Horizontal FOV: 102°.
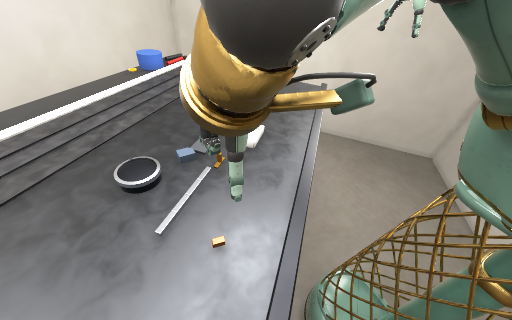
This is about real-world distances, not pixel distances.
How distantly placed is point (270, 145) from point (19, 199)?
70.7cm

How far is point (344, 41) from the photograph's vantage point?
1.97m

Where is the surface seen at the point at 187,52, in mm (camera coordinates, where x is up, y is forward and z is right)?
(1306, 2514, -832)

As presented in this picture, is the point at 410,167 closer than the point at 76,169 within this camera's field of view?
No

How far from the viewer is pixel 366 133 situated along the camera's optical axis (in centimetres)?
241.5

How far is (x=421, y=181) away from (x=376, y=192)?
1.892 ft

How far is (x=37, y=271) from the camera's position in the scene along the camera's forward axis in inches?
15.44

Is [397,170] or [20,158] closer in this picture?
[20,158]

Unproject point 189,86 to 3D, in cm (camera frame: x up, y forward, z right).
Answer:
(4.5, 12.6, -4.0)

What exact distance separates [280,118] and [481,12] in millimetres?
777

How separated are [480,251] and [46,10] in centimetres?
228.2

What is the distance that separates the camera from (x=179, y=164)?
0.66 meters

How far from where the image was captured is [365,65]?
2025 mm

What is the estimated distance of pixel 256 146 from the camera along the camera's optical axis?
2.524 ft

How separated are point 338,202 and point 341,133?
3.624ft

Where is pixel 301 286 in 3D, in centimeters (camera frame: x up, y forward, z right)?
(-72.9, 119.2, 26.2)

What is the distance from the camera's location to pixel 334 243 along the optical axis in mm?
1421

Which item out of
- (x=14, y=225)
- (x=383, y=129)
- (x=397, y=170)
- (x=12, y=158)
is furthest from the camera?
(x=383, y=129)

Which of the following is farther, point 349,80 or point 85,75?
point 349,80

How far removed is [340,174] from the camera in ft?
6.51

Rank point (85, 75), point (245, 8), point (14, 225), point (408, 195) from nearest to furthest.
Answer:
point (245, 8), point (14, 225), point (85, 75), point (408, 195)

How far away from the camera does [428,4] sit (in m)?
1.65

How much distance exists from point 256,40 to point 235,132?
0.07 metres
